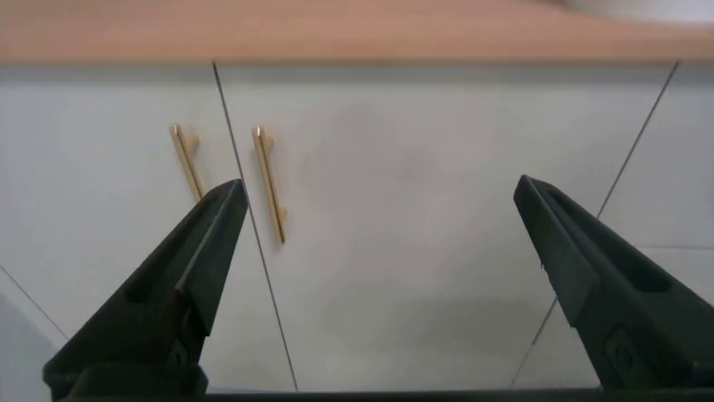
Point [614, 50] is how far from the camera?
27.6 centimetres.
From this vantage point, how far off is point [697, 247]?
41.7 centimetres.
How far is the white cabinet doors at [446, 223] from me, looking through this camera?
41.2 centimetres.
In this picture, how far from the camera is point [395, 96]?
31.6 centimetres.
